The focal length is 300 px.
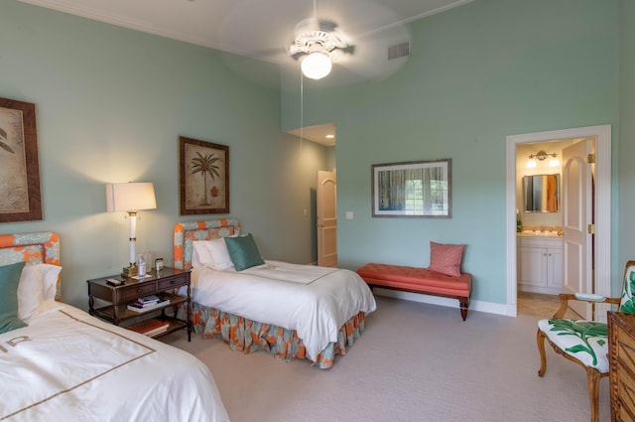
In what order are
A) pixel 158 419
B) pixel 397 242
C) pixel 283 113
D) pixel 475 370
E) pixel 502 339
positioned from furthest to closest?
pixel 283 113 → pixel 397 242 → pixel 502 339 → pixel 475 370 → pixel 158 419

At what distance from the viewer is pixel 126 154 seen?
317 cm

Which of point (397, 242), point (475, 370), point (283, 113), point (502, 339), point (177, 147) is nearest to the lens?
point (475, 370)

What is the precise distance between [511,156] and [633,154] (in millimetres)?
1029

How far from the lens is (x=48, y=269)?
7.77 feet

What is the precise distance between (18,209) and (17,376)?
1785 millimetres

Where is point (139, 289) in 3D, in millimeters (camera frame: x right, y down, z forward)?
(-1630, 717, 2707)

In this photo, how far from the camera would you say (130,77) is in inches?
126

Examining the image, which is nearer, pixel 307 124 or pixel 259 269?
pixel 259 269

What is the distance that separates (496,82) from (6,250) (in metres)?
5.14

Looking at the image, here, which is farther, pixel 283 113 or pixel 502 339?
pixel 283 113

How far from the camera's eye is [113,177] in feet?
10.1

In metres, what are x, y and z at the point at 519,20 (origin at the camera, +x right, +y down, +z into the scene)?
(2.34, -2.21, 3.43)

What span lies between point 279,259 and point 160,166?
98.1 inches

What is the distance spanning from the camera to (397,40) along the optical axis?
412 cm

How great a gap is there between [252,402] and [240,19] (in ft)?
12.9

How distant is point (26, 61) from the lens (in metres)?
2.54

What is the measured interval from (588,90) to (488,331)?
109 inches

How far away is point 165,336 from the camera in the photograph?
320cm

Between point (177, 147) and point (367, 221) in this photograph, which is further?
point (367, 221)

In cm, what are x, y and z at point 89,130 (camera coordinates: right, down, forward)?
(-223, -79, 290)

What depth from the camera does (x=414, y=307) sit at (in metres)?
4.04

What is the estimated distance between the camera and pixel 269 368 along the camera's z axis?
257 centimetres
